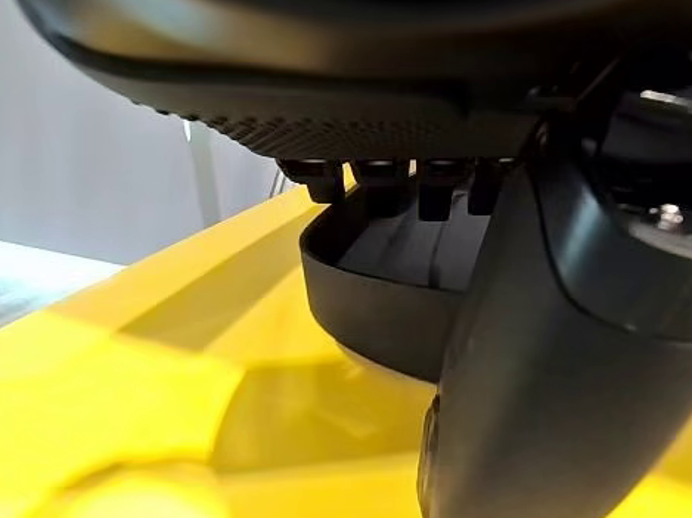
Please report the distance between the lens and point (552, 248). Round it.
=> It's roughly 0.06 m from the lens.
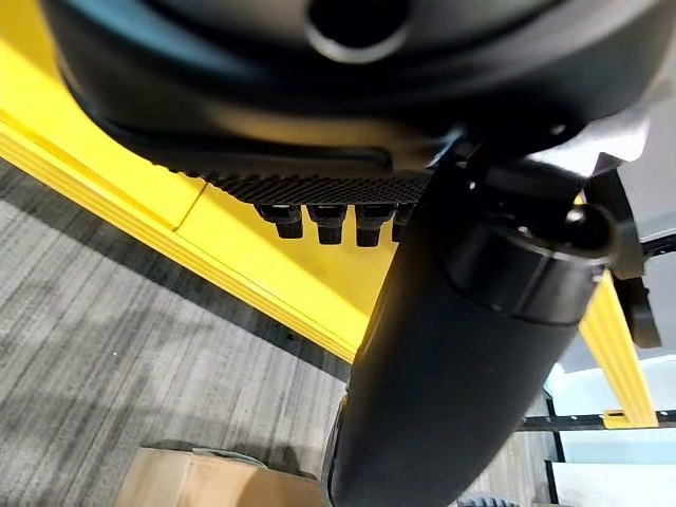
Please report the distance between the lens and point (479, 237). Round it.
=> It's roughly 0.07 m from the lens.
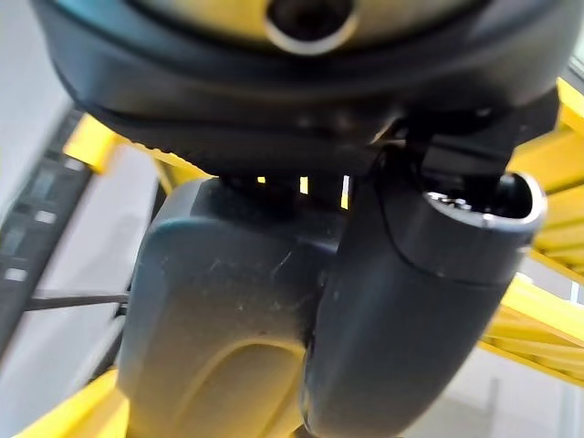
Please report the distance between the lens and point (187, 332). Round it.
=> It's roughly 0.11 m from the lens.
